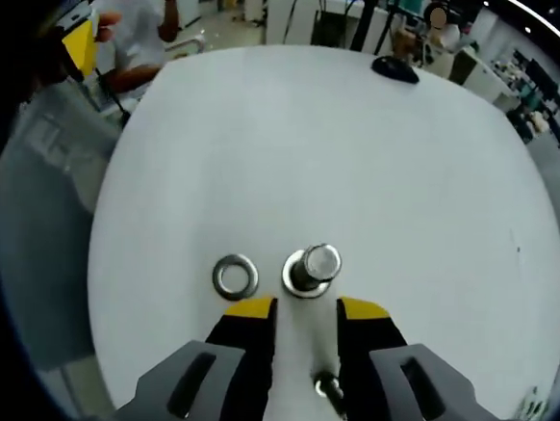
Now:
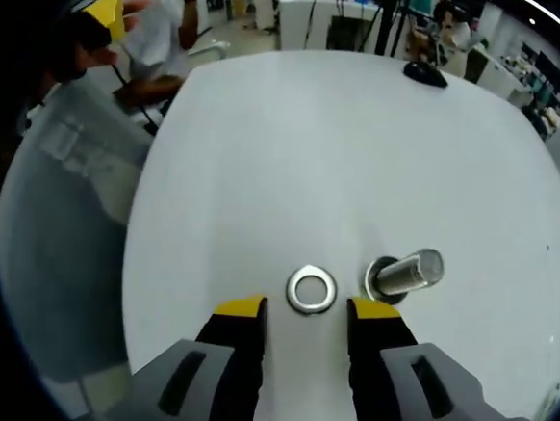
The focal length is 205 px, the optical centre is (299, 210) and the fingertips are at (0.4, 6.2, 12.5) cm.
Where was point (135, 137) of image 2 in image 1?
[104, 131]
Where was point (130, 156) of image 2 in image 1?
[100, 148]
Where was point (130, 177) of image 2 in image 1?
[99, 169]
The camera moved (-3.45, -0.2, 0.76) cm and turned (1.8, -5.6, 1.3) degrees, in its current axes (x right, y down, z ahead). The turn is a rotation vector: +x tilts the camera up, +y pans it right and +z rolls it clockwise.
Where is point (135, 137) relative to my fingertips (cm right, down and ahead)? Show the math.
In image 1: (104, 131)
Lens distortion: too large to triangulate
Estimated depth ≈ 18.4 cm
Right of the camera ≈ -20.9 cm
Down from the camera ≈ -9.3 cm
Offset = (right, down, depth) − fingertips = (-20.9, -9.3, 18.4) − (0.4, 6.2, 12.5) = (-21.3, -15.5, 5.9) cm
Would the fingertips close on that exact spot? no
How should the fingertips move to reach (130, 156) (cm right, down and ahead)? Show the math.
In image 1: (100, 148)
Lens distortion: too large to triangulate
Estimated depth ≈ 17.9 cm
Right of the camera ≈ -20.7 cm
Down from the camera ≈ -6.6 cm
Offset = (right, down, depth) − fingertips = (-20.7, -6.6, 17.9) − (0.4, 6.2, 12.5) = (-21.1, -12.8, 5.4) cm
Would the fingertips close on that exact spot? no
